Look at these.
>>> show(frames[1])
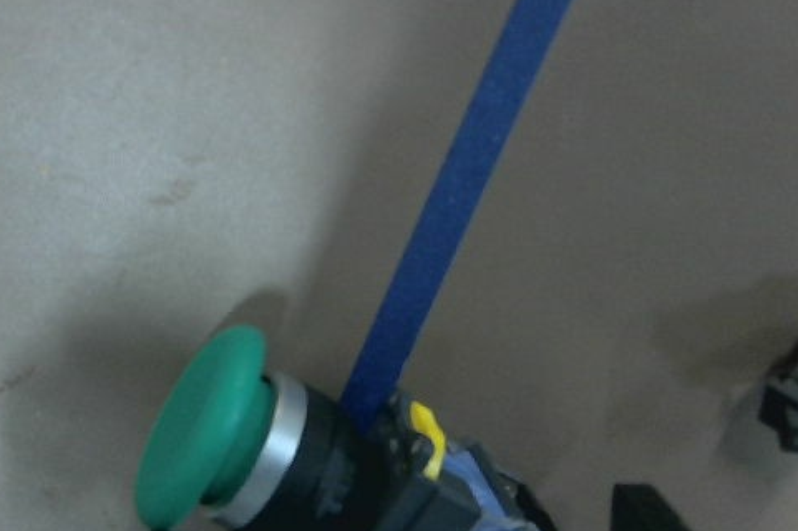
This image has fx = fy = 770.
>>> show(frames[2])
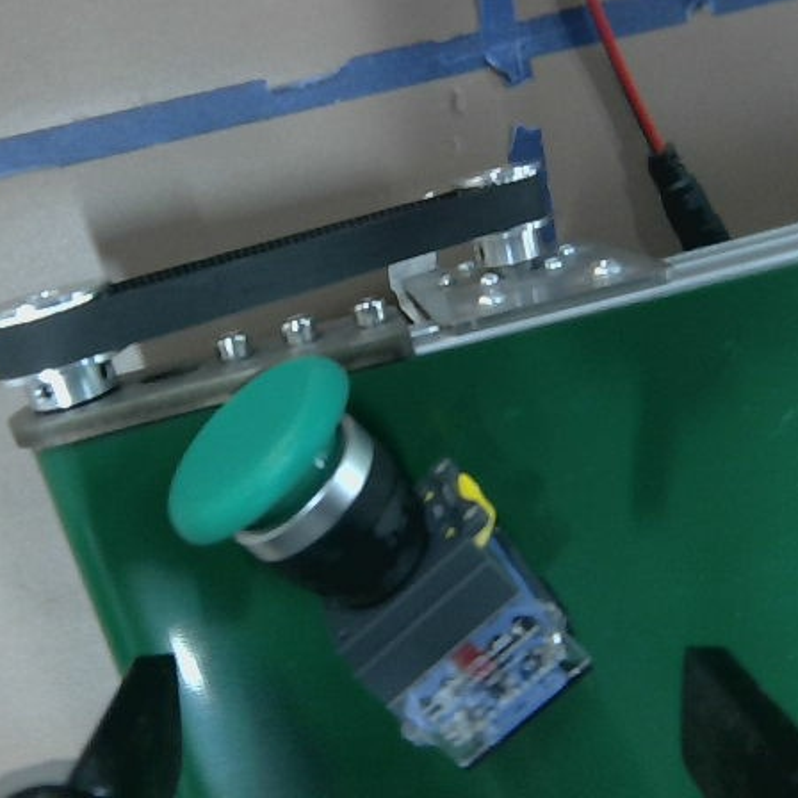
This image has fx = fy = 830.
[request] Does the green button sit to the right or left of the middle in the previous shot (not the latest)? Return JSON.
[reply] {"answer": "left"}
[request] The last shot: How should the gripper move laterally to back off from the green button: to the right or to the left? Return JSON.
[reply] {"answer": "right"}
